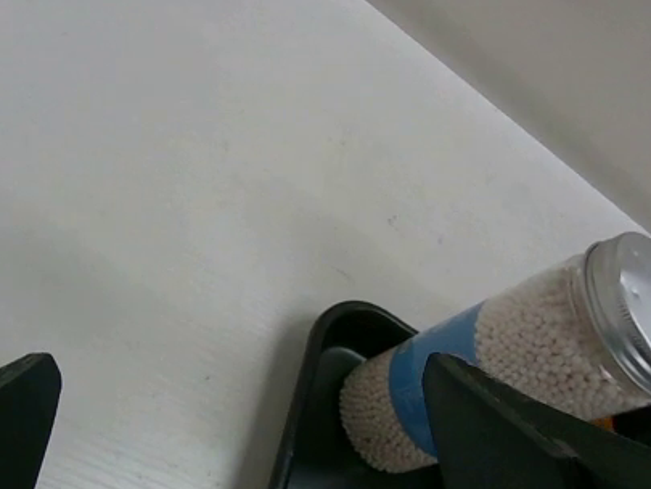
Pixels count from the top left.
how much further does the gripper need to advance to be level with the black tray at (322, 483)
(in millimeters) Digits only.
36
distance left right from fingers to the black tray at (322, 483) (millimeters)? Digits only. Positive means right.
34
